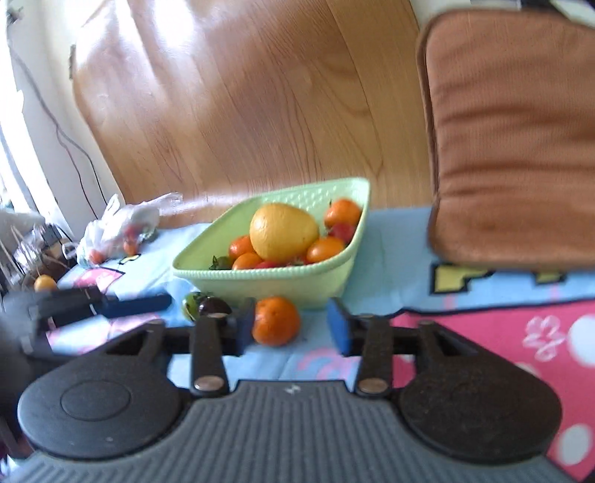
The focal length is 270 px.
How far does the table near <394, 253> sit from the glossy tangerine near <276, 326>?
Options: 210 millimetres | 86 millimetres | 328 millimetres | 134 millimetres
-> 134 millimetres
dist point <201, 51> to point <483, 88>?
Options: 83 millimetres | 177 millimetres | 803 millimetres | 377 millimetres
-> 377 millimetres
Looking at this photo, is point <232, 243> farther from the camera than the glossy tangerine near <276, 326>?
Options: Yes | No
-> Yes
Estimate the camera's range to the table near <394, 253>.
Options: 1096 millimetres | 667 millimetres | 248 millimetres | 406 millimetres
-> 248 millimetres
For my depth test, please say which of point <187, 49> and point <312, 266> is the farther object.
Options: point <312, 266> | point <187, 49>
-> point <187, 49>
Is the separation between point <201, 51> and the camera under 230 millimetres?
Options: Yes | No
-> No
